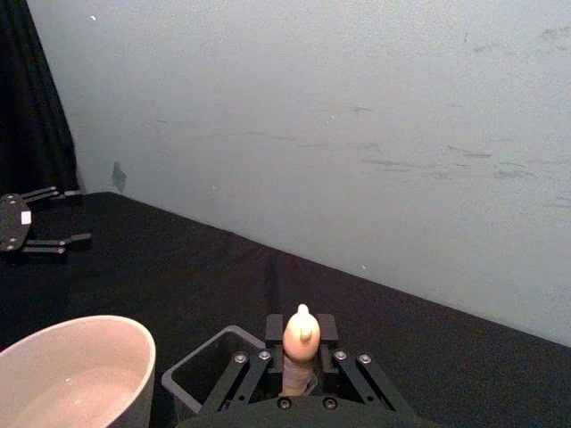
- If I'm looking through this camera, how far away is the surface at (532, 226), in mm? Tell me briefly.
- Roughly 336 mm from the viewpoint.
- Between the surface at (217, 214) and the surface at (60, 38), which is at greater depth? Answer in a sentence.
- My answer is the surface at (60, 38).
- Between the surface at (222, 22) and the surface at (550, 191), what's closest to the camera? Answer in a sentence.
- I'd say the surface at (550, 191).
- For the surface at (365, 137) and the surface at (550, 20), whose distance to the camera is larger? Tell me briefly.
- the surface at (365, 137)
- Say how far the surface at (217, 214) is from the surface at (532, 226). Give it in mm. Answer in a sentence.
- They're about 465 mm apart.
